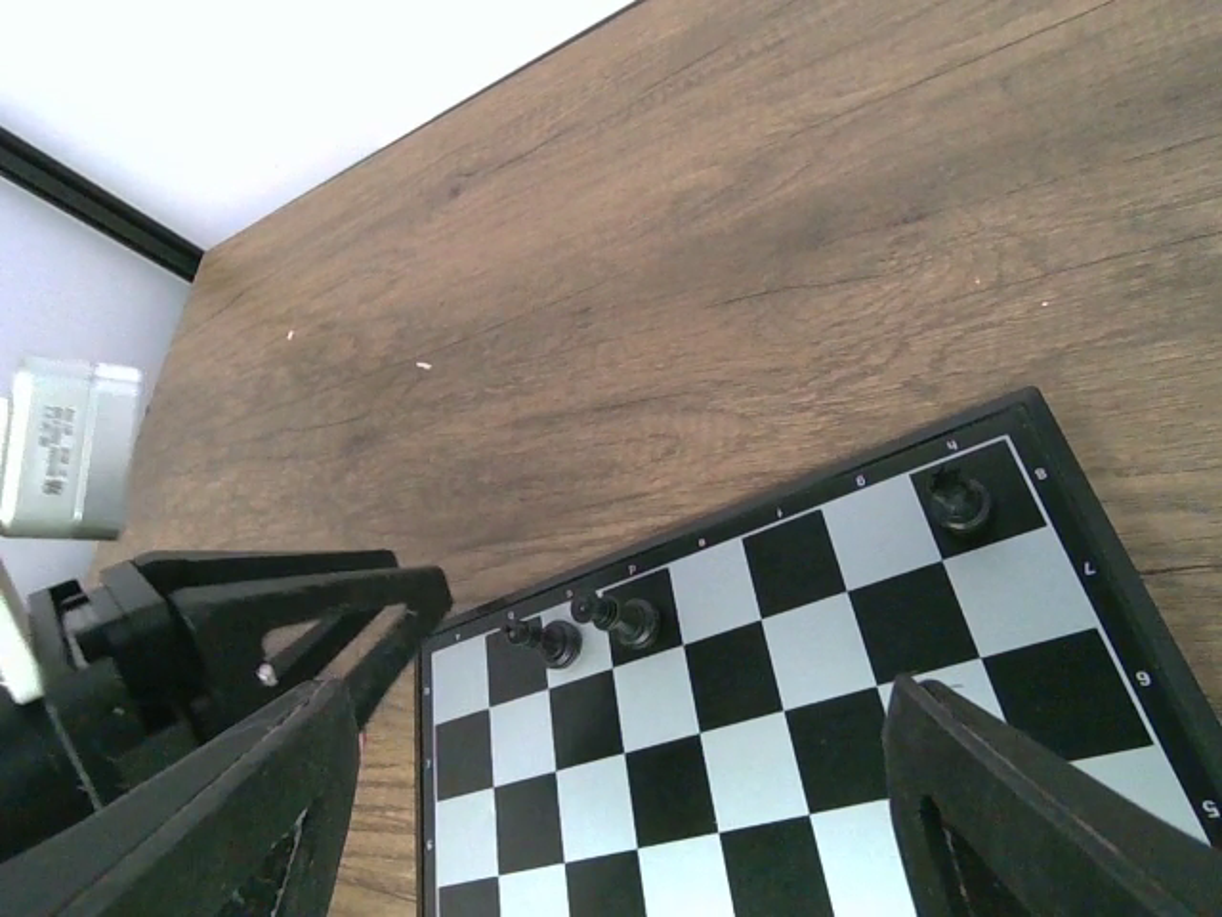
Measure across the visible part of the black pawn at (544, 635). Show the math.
Real size ≈ 2.5 cm
Opposite edges: (523, 623), (577, 655)
Size in pixels = sqrt((577 - 523)^2 + (655 - 623)^2) = 63 px
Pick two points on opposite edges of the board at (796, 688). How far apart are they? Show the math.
Real size ≈ 27.5 cm
Opposite edges: (422, 770), (1155, 610)
Size in pixels = sqrt((1155 - 422)^2 + (770 - 610)^2) = 750 px
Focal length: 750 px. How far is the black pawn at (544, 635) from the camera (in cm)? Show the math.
Depth = focal length * real size / size in pixels = 750 * 2.5 / 63 = 29.8 cm
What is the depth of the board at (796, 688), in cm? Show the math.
Depth = focal length * real size / size in pixels = 750 * 27.5 / 750 = 27.5 cm
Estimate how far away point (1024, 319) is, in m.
0.266
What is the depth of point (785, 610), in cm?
25.8
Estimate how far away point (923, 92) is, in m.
0.330
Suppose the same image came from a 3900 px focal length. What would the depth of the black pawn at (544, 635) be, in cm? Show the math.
Depth = focal length * real size / size in pixels = 3900 * 2.5 / 63 = 154.8 cm
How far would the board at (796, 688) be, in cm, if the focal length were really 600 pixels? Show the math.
Depth = focal length * real size / size in pixels = 600 * 27.5 / 750 = 22.0 cm
